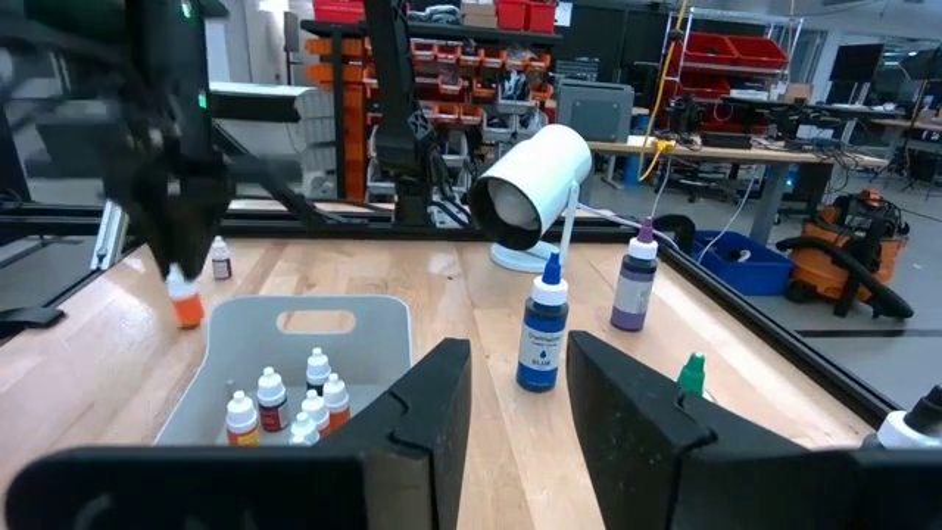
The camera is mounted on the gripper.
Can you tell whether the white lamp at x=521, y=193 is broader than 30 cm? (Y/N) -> N
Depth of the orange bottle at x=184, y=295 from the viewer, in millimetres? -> 411 mm
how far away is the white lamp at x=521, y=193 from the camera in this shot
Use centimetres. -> 51.8 cm
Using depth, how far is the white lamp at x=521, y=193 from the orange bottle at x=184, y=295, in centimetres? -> 33.8 cm
